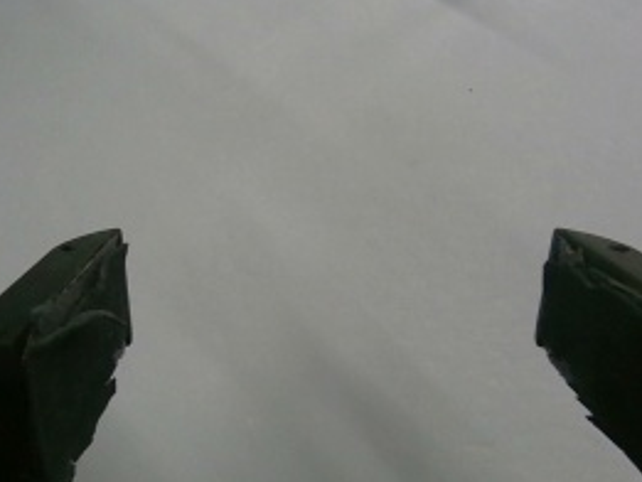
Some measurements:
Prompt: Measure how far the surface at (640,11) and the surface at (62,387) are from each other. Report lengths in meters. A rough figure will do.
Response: approximately 0.28 m

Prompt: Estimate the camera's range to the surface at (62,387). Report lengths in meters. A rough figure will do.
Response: approximately 0.07 m

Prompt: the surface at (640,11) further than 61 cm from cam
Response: no

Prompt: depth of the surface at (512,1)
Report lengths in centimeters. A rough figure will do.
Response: approximately 25 cm

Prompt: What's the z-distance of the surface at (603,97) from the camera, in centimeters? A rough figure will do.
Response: approximately 22 cm

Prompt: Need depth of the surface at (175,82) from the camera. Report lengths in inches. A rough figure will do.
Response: approximately 9 in

